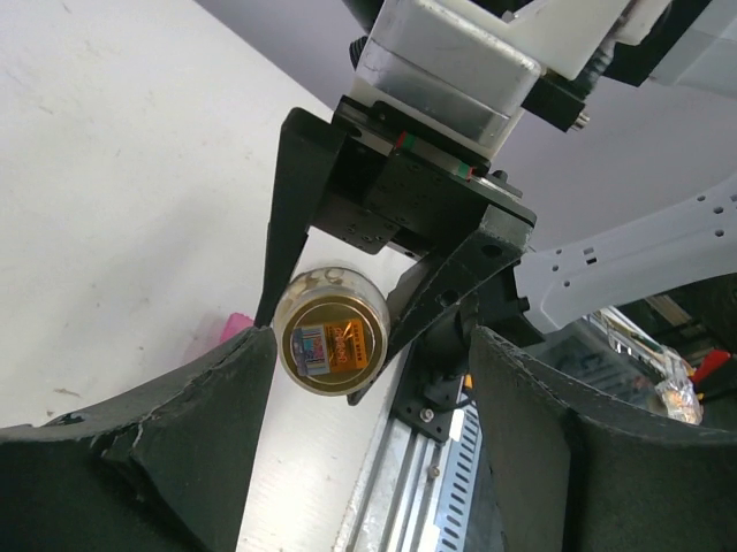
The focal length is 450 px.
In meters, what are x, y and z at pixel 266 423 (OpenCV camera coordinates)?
(-0.086, 0.120, 0.377)

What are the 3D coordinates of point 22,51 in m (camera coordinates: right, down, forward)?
(-0.327, -0.217, 0.422)

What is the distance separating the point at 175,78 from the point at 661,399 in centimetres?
85.8

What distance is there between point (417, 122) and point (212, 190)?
34.8cm

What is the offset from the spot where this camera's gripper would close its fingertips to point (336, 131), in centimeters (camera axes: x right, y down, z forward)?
(-1.1, -7.1, 1.0)

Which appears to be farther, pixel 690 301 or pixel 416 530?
pixel 690 301

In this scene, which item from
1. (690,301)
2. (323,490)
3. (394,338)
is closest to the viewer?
(394,338)

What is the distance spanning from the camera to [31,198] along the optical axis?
1.187 ft

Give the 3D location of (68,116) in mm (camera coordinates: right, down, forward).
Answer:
(-279, -152, 414)

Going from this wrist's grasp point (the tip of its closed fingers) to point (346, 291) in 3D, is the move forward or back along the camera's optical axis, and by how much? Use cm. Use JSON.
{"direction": "forward", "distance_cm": 1.9}

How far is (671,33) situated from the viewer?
0.618ft

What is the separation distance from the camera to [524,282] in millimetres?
399

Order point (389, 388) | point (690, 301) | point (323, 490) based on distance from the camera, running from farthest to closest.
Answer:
point (690, 301), point (389, 388), point (323, 490)

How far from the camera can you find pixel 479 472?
1.566ft

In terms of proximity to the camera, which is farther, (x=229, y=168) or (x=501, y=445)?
(x=229, y=168)

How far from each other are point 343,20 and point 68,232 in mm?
444

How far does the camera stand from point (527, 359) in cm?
11.0

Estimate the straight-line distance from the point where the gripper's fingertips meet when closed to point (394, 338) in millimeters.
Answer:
59

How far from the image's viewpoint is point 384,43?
0.368 ft

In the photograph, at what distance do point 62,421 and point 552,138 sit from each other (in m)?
0.673

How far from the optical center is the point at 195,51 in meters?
0.548

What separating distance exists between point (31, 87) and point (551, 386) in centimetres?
50.9

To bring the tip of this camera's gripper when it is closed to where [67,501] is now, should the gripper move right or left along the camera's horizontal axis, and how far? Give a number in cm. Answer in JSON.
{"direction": "left", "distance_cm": 3.7}

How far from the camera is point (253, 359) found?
4.87 inches

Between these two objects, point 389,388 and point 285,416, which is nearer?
point 285,416

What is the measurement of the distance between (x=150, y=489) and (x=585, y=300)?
373 mm

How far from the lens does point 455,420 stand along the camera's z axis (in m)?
0.494
